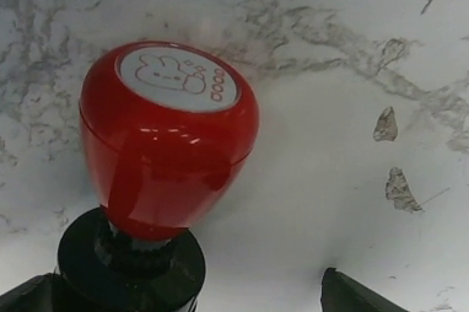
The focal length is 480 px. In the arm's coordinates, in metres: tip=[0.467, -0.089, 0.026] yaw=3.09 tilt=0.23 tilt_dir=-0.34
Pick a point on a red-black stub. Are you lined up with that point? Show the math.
Red-black stub: pixel (162, 170)
Going straight down, the gripper lands at: (188, 280)
Gap right in the image ≈ 0.001 m
Gap up in the image ≈ 0.064 m
Image right, in the arm's axes = (cos(yaw), sin(yaw)) = (cos(3.09), sin(3.09)) = (-0.999, 0.052)
Image up, in the arm's axes = (-sin(yaw), cos(yaw)) = (-0.052, -0.999)
Move = gap right * image right + gap up * image up = 0.001 * (-0.999, 0.052) + 0.064 * (-0.052, -0.999) = (-0.004, -0.064) m
Target = tip + move = (0.467, -0.089) + (-0.004, -0.064) = (0.463, -0.153) m
Length of the move = sqrt((-0.004)^2 + (-0.064)^2) = 0.064 m
Lined up (within 0.02 m)? 0.064 >= 0.02, so no
